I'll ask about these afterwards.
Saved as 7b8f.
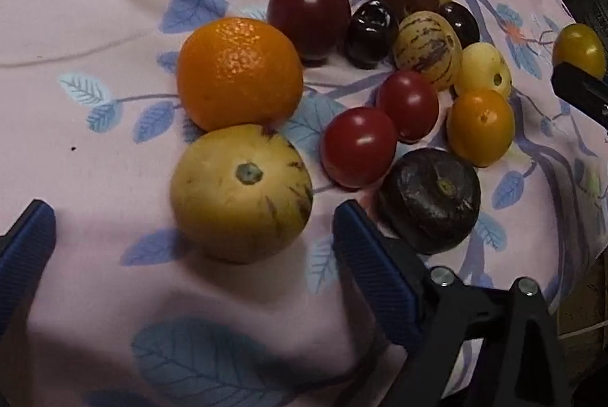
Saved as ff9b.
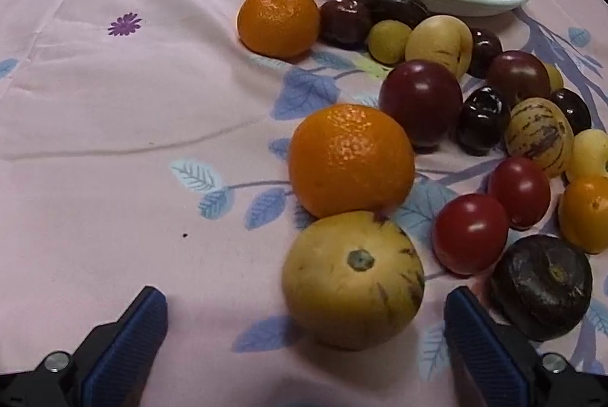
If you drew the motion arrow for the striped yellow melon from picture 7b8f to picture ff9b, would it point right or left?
Right
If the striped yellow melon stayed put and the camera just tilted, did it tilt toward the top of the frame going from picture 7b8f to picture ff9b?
Yes
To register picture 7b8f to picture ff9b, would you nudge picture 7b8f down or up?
Down
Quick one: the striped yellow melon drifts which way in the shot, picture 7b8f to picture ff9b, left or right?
Right
